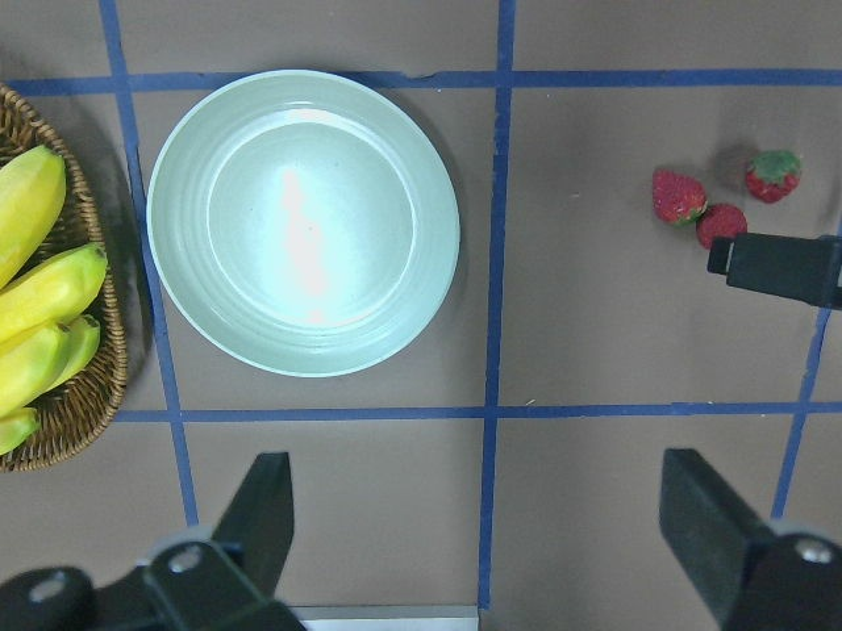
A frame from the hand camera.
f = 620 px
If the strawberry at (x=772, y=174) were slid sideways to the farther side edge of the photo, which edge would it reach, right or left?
left
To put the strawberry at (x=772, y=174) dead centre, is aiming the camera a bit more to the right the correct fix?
yes
